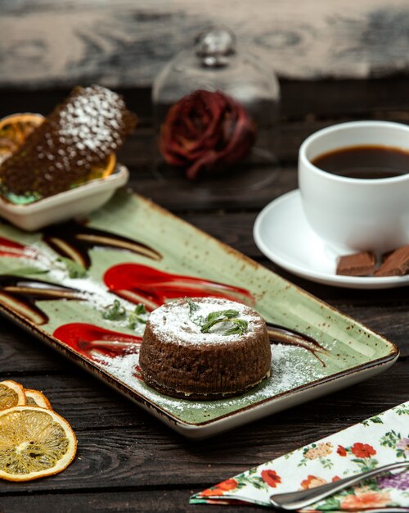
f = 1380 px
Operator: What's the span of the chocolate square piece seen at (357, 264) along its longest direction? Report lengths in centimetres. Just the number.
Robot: 2.6
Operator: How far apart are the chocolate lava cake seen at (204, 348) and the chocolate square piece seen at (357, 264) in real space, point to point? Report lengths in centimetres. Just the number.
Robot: 17.1
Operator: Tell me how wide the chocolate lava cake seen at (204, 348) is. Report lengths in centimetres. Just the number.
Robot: 7.3
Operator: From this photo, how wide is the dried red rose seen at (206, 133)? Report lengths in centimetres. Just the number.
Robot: 7.5
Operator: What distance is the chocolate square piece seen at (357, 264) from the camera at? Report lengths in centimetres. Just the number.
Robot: 90.6
